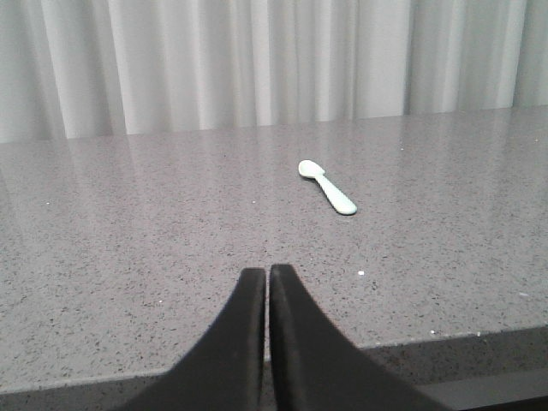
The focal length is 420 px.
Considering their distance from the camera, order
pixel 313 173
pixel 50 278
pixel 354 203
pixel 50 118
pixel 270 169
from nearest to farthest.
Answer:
1. pixel 50 278
2. pixel 354 203
3. pixel 313 173
4. pixel 270 169
5. pixel 50 118

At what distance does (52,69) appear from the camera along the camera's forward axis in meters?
0.811

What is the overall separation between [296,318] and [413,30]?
0.894m

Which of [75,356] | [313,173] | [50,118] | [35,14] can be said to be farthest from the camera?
[50,118]

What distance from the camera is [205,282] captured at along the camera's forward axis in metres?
0.348

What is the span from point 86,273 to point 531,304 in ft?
1.145

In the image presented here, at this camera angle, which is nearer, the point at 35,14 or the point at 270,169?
the point at 270,169

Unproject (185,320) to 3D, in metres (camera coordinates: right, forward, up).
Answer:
(-0.056, 0.304, -0.095)

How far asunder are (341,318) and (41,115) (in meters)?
0.790

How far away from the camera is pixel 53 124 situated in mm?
868

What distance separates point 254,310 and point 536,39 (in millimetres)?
1059

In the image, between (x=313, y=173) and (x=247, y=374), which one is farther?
(x=313, y=173)

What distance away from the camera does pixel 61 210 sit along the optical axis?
0.504 metres

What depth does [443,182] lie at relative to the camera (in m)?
0.529

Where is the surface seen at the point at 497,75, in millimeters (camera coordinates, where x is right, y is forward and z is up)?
(495, 910, 238)

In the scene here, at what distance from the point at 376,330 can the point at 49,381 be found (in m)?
0.207

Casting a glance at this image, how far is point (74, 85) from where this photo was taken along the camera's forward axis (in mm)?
823

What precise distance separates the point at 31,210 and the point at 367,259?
0.392 m

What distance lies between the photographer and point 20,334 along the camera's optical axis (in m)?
0.299

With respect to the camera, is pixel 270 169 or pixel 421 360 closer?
pixel 421 360

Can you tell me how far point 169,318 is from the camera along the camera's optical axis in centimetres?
30.8

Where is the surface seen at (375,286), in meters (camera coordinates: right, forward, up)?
(0.087, 0.332, -0.077)

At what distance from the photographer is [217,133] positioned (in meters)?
0.829
